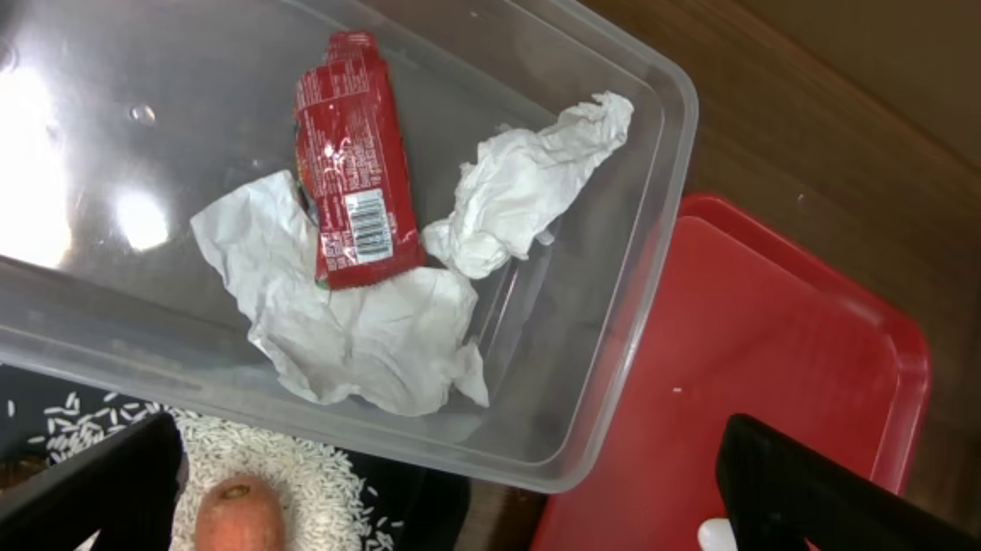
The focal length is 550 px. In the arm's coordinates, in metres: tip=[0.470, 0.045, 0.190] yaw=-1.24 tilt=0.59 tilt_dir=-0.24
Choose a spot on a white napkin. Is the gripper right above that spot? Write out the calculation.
White napkin: pixel (364, 340)
Going straight down, the gripper lands at: (328, 333)
Gap right in the image ≈ 0.018 m
Gap up in the image ≈ -0.005 m
Image right, in the arm's axes = (cos(yaw), sin(yaw)) = (cos(-1.24), sin(-1.24)) = (0.325, -0.946)
Image up, in the arm's axes = (-sin(yaw), cos(yaw)) = (0.946, 0.325)
Move = gap right × image right + gap up × image up = 0.018 × (0.325, -0.946) + (-0.005) × (0.946, 0.325) = (0.001, -0.019) m
New position = tip + move = (0.470, 0.045) + (0.001, -0.019) = (0.471, 0.026) m
Distance to move = √(0.001² + (-0.019)²) = 0.019 m
Lined up (within 0.02 m)? 0.019 < 0.02, so yes
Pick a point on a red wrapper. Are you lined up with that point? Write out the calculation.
Red wrapper: pixel (349, 152)
Going straight down, the gripper lands at: (328, 333)
Gap right in the image ≈ 0.008 m
Gap up in the image ≈ 0.082 m
Image right, in the arm's axes = (cos(yaw), sin(yaw)) = (cos(-1.24), sin(-1.24)) = (0.325, -0.946)
Image up, in the arm's axes = (-sin(yaw), cos(yaw)) = (0.946, 0.325)
Move = gap right × image right + gap up × image up = 0.008 × (0.325, -0.946) + 0.082 × (0.946, 0.325) = (0.080, 0.019) m
New position = tip + move = (0.470, 0.045) + (0.080, 0.019) = (0.550, 0.064) m
Distance to move = √(0.080² + 0.019²) = 0.082 m
Lined up (within 0.02 m)? 0.082 ≥ 0.02, so no
